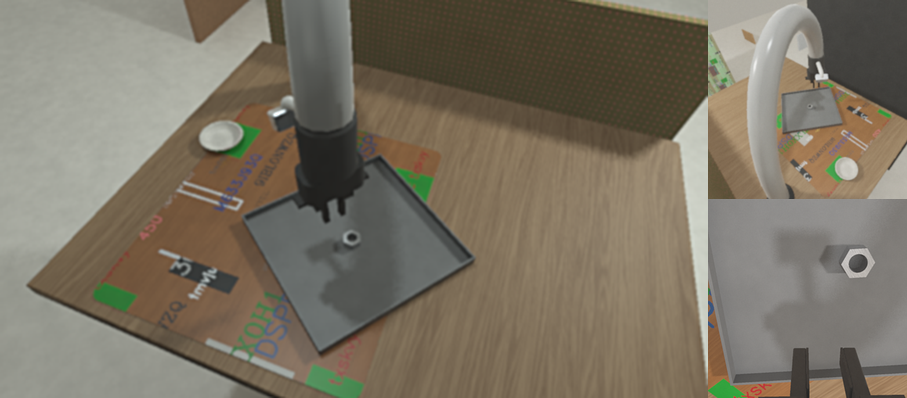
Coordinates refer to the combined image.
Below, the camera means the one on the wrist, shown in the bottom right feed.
Question: How much approach distance remains between the fingertips and the tray near (810, 292)?
Answer: around 11.5 centimeters

